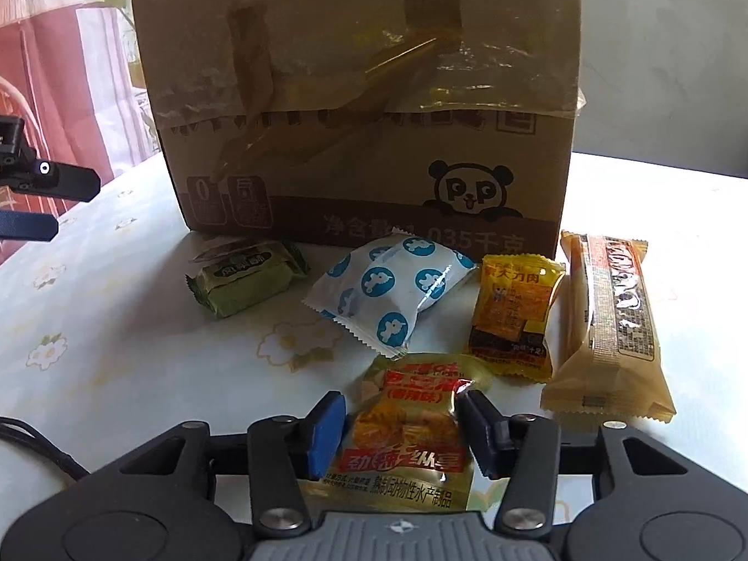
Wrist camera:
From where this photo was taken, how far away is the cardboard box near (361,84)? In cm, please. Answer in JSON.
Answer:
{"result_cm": 19.3}
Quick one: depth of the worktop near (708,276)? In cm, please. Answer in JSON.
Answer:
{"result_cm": 22.6}
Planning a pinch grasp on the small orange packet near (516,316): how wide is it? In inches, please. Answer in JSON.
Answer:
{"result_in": 1.3}
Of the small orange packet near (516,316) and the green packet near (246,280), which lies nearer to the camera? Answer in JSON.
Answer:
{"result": "small orange packet"}
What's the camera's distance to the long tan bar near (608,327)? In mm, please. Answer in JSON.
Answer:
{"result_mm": 160}
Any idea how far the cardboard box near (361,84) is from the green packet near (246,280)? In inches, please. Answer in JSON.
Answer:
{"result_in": 5.0}
